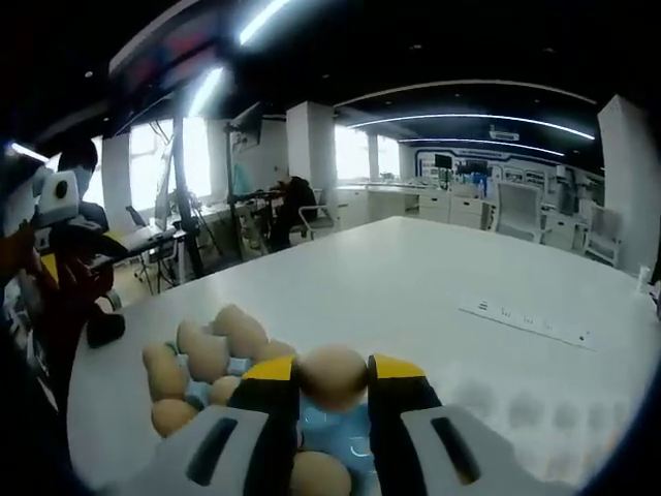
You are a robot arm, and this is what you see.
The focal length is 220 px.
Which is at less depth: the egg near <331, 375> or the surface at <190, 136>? egg near <331, 375>
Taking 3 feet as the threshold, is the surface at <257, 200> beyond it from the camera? yep
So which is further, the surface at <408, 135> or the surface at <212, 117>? surface at <408, 135>
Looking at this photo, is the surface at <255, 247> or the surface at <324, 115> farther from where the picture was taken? surface at <324, 115>
